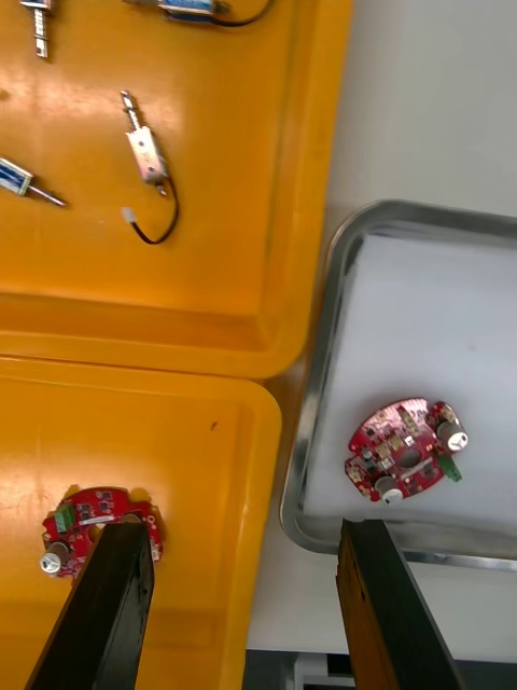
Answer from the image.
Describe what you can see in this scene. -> Two orange-yellow trays sit on the left and a silver metal tray sits on the right, on a pale surface. The upper orange tray holds several small metal parts, at least one with a dark wire, while the lower orange tray and the metal tray each hold a red circuit board. Two dark gripper fingers reach in from the bottom of the view.
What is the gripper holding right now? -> Nothing; its fingers are open.
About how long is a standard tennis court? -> About 24 metres (78 feet).
Let me know the depth of the round red circuit board at pixel (x=403, y=450). -> 0.313 metres
Of the point at (x=224, y=455) and the point at (x=326, y=54), which lies nearer to the camera? -> The point at (x=326, y=54)
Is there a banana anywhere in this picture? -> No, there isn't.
